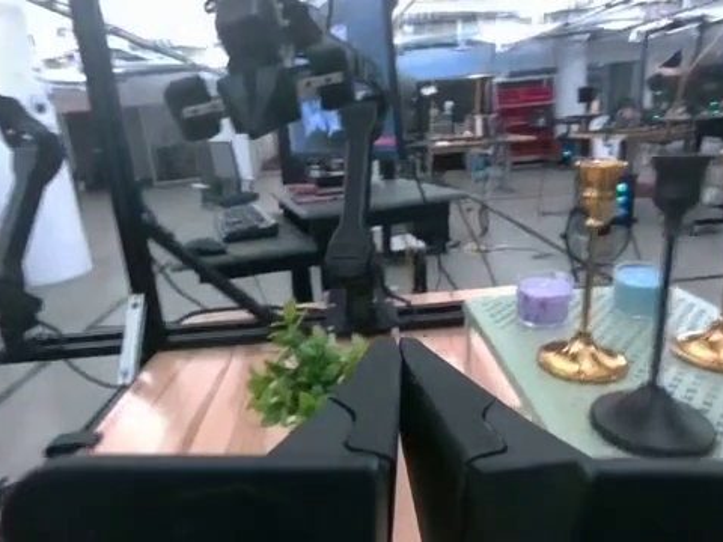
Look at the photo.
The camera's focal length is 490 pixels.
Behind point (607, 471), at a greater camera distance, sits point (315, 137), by 1.45 meters.
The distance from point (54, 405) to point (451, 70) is 4.34 meters.
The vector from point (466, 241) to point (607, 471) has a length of 4.19 meters.
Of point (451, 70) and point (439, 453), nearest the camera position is point (439, 453).
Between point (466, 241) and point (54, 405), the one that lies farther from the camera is point (466, 241).
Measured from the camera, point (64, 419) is 1.98 meters away.
